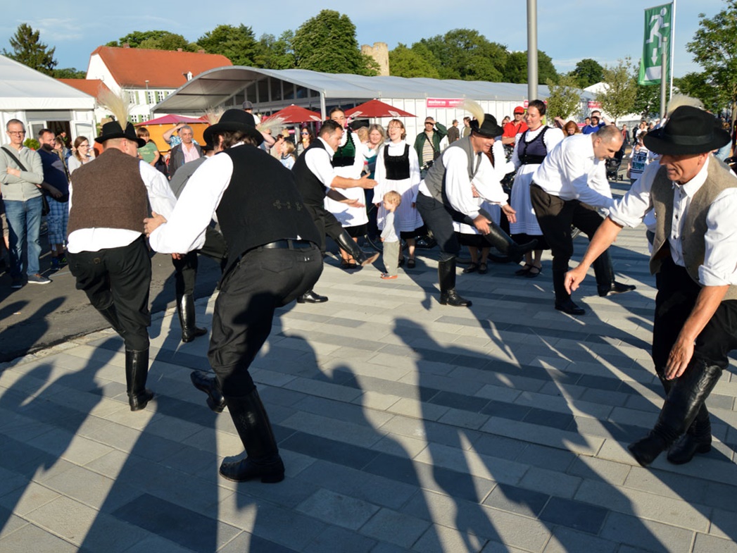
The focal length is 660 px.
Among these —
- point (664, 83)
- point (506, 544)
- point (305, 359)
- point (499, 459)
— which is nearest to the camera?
point (506, 544)

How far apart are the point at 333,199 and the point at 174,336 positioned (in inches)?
95.0

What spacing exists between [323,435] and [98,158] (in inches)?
93.2

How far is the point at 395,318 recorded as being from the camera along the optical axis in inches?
257

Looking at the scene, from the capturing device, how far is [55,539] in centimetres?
317

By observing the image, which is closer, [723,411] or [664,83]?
[723,411]

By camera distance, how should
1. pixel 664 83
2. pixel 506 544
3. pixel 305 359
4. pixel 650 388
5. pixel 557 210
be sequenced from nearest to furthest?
pixel 506 544 → pixel 650 388 → pixel 305 359 → pixel 557 210 → pixel 664 83

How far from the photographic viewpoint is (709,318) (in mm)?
3031

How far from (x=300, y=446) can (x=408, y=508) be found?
3.14 feet

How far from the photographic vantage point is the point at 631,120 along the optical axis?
151 ft

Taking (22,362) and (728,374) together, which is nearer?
(728,374)

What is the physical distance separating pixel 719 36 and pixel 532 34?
59.7 feet

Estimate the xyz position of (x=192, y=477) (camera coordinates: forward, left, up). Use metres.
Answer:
(3.67, 0.98, -1.12)

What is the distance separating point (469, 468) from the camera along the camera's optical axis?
11.7 feet

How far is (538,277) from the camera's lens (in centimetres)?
794

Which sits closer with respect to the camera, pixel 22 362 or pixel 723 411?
pixel 723 411

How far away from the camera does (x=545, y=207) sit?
258 inches

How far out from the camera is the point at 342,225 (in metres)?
8.75

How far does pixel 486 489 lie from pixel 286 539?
3.41 feet

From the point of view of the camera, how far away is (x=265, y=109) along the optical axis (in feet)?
109

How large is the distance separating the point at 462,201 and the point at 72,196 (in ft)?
11.7

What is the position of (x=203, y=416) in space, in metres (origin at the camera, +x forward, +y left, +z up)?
(4.48, 1.12, -0.95)

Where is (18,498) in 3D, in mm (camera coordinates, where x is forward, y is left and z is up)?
(3557, 1872, -1187)
